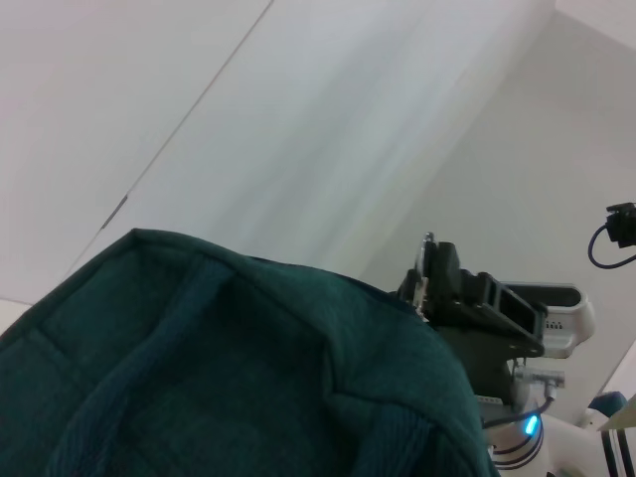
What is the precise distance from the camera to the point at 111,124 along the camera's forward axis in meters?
0.55

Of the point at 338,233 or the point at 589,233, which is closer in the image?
the point at 338,233

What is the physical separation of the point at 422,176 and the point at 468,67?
32.5 cm

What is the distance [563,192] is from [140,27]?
53.30 inches

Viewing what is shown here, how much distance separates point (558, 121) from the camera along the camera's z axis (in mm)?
1623

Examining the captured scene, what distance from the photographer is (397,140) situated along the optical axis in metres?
1.21

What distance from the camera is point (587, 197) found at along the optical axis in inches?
62.64

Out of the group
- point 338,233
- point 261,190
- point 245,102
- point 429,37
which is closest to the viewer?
point 245,102

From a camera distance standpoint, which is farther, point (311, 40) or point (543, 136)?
point (543, 136)

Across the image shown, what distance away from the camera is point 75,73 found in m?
0.49

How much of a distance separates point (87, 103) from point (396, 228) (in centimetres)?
120.0

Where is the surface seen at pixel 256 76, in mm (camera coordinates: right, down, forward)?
(-62, -187, 687)

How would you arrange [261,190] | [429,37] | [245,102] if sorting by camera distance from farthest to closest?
[429,37], [261,190], [245,102]

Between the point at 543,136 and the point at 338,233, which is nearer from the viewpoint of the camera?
the point at 338,233

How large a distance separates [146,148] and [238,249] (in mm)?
321

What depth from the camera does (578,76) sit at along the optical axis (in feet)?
5.34

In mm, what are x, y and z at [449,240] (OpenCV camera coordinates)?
(370, -1, 1626)

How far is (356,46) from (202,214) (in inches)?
12.47

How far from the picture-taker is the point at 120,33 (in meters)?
0.50

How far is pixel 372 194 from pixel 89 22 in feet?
2.81

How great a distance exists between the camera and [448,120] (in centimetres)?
143.1

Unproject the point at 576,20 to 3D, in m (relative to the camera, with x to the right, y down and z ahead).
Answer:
(0.715, -0.596, 1.648)

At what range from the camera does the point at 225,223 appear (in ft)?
2.71
